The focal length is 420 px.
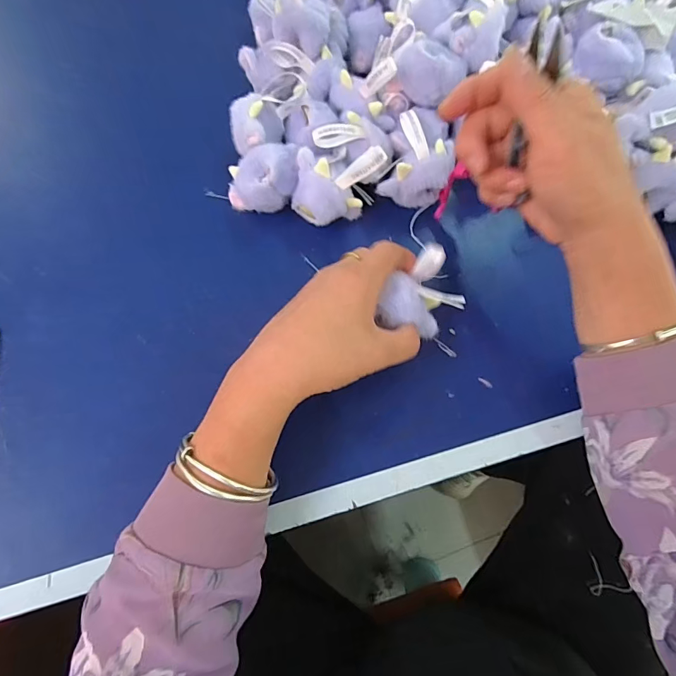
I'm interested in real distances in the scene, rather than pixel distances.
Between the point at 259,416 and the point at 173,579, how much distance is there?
99 mm

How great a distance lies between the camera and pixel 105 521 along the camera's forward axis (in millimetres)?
299

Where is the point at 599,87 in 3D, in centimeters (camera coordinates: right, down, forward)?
(22.9, -22.0, 36.7)

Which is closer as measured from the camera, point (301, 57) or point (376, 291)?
point (376, 291)

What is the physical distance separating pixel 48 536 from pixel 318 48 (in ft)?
1.49

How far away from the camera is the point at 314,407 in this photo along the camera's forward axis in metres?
0.32

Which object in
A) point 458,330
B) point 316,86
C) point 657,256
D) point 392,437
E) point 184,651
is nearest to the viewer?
point 184,651

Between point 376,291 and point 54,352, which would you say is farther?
point 54,352

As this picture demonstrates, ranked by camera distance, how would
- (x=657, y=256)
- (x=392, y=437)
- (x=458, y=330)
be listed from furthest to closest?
(x=458, y=330), (x=392, y=437), (x=657, y=256)

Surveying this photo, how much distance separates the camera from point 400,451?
12.58 inches

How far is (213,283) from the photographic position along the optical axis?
1.189 feet

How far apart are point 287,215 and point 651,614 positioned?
0.40 meters

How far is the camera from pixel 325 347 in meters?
0.26

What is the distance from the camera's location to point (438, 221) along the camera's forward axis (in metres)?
0.39

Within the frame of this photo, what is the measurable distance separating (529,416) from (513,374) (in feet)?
0.11

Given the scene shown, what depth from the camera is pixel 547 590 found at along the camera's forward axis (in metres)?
0.40

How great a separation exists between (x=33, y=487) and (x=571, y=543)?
0.46 metres

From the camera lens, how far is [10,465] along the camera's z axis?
31.2cm

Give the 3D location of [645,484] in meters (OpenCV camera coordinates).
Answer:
(0.203, 0.097, 0.277)

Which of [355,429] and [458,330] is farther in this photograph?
[458,330]

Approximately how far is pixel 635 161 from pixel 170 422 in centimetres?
44.2

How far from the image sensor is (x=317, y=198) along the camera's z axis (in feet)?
1.16

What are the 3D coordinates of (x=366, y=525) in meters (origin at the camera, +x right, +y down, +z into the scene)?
(0.054, 0.354, 0.787)
